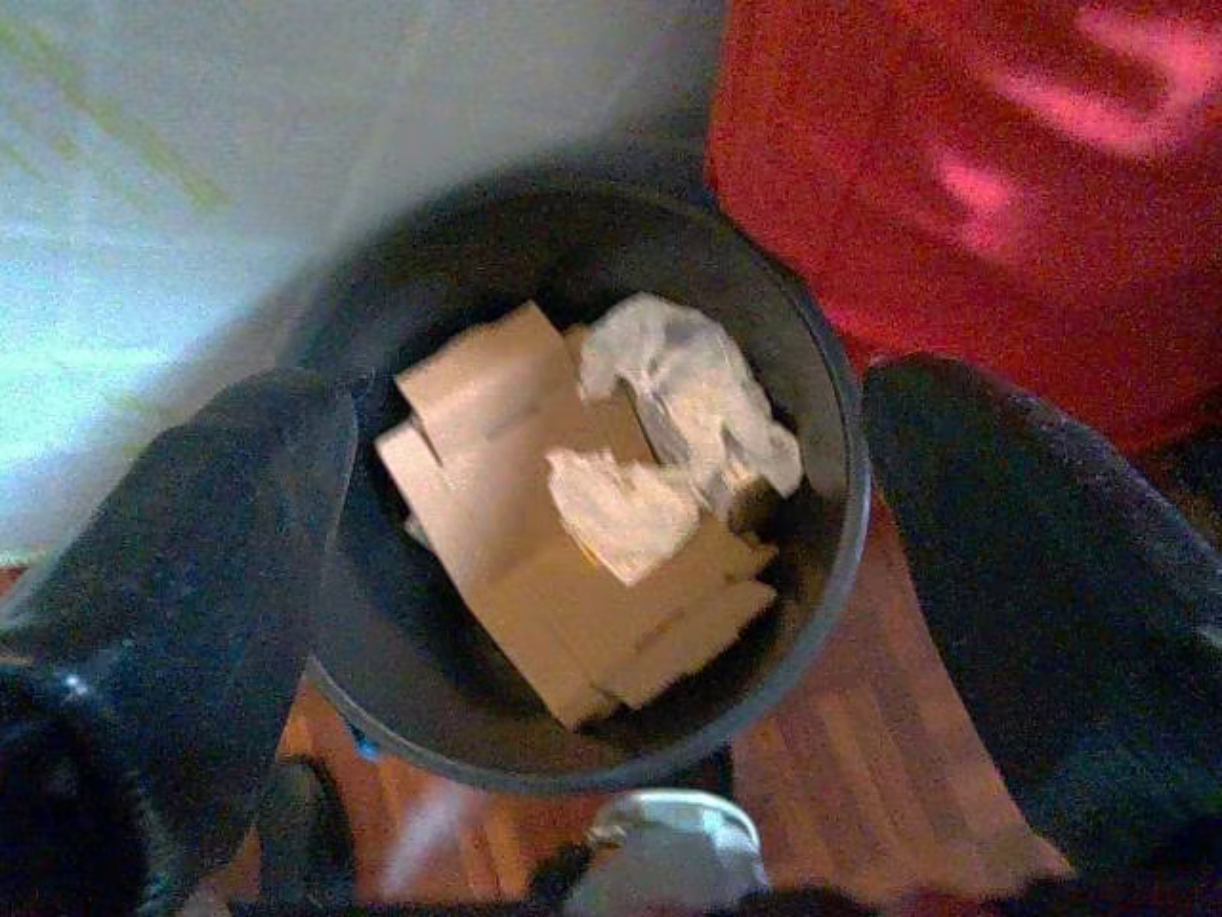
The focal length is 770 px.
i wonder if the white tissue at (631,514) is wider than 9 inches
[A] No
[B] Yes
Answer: A
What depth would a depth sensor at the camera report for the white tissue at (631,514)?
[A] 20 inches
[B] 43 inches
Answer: A
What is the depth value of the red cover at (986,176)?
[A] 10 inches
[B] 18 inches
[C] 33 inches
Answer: A
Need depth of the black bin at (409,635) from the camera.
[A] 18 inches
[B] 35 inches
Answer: A
